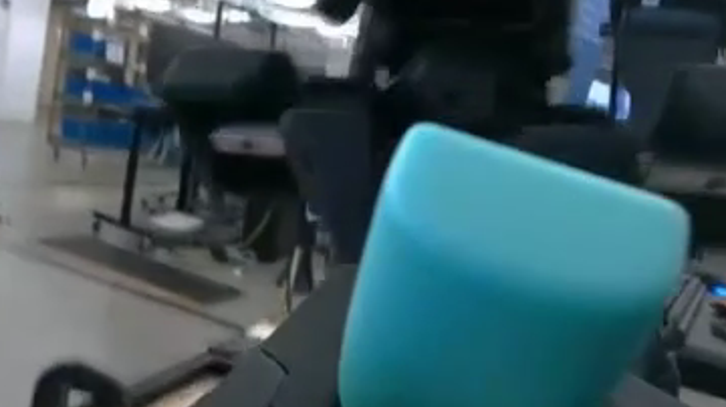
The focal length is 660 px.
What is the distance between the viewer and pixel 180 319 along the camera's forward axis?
3.194 metres

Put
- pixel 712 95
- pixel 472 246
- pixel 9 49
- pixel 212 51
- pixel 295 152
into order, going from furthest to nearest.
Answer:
pixel 9 49 > pixel 212 51 > pixel 295 152 > pixel 712 95 > pixel 472 246

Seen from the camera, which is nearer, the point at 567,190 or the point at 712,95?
the point at 567,190

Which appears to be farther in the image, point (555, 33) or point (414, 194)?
point (555, 33)

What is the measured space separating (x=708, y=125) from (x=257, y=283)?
156.31 inches

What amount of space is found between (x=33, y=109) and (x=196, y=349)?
11.696 feet

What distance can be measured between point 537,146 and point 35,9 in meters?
6.000

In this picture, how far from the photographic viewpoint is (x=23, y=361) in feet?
8.010

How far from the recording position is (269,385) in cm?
6.7

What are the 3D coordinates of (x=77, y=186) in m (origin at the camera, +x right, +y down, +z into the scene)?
(-2.393, -0.145, 5.402)

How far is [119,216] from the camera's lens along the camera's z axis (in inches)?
176.43

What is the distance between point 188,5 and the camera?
17.323ft

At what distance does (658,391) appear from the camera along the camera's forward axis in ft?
0.217

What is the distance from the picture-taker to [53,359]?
250.6cm

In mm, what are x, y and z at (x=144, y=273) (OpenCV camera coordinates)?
(-1268, 402, 3764)

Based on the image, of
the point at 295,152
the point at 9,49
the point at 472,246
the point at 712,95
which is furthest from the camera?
the point at 9,49

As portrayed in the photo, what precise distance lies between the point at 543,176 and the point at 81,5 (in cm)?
594.3

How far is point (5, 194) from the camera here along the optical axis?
493.2 centimetres

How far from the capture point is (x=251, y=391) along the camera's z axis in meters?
0.066

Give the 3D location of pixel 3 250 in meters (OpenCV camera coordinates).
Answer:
(-2.076, 0.273, 3.706)

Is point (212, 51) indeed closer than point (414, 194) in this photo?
No

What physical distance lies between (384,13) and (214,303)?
347.4 cm

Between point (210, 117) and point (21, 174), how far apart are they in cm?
573.0
